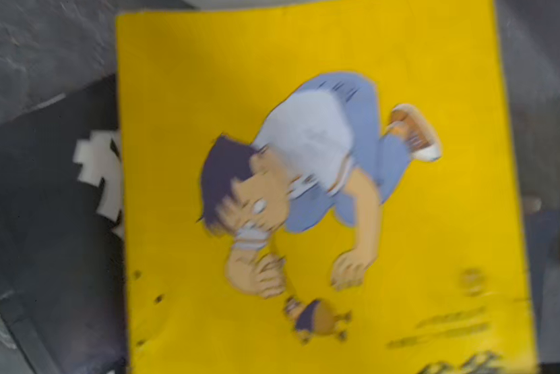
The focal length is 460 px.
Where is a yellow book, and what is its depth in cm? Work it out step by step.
Location: (324, 233)
Edges: (127, 286), (526, 270)
Size in pixels = sqrt((526 - 127)**2 + (286 - 270)**2) = 399 px
True size ~ 14.4 cm
Depth = focal length * true size / size in pixels = 460 * 14.4 / 399 = 16.6 cm
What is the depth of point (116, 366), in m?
0.193
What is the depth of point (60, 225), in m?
0.185
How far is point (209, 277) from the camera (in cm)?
16.9
